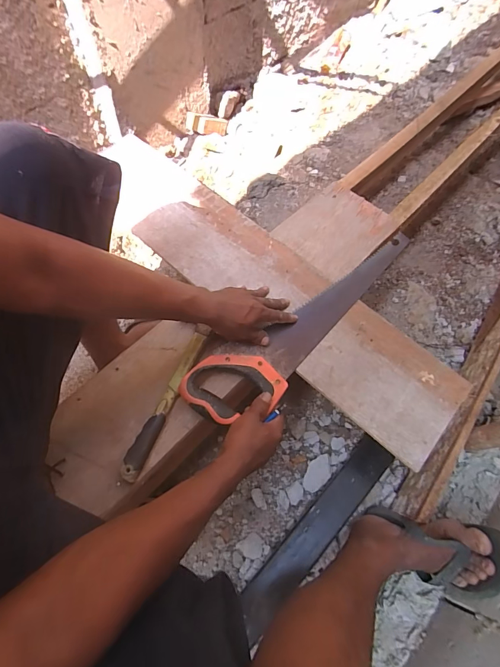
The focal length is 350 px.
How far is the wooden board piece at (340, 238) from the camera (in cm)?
72.0
